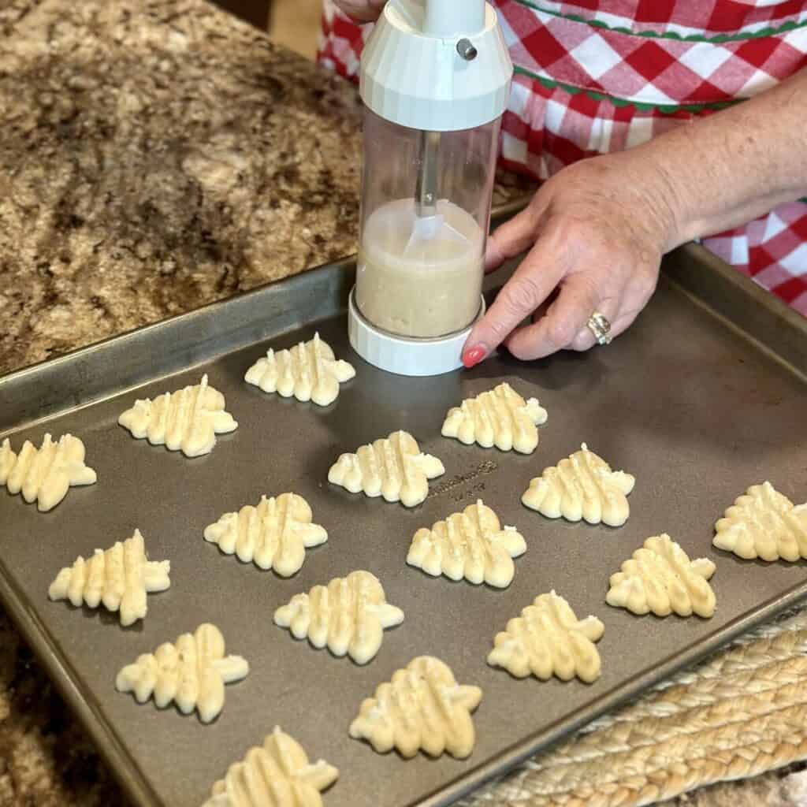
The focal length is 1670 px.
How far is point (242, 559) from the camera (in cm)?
43.6
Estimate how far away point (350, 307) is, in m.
0.501
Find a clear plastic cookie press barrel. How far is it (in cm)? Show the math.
Position in the image: (424, 227)
Opposite edges: (414, 336), (432, 132)
Apparent span = √((432 − 414)² + (336 − 132)²) = 205 px
Physical span ≈ 6.0 cm
Distance from the camera = focal length × physical span ÷ apparent span = 1670 × 6.0 ÷ 205 = 48.9 cm
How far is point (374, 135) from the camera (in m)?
0.489
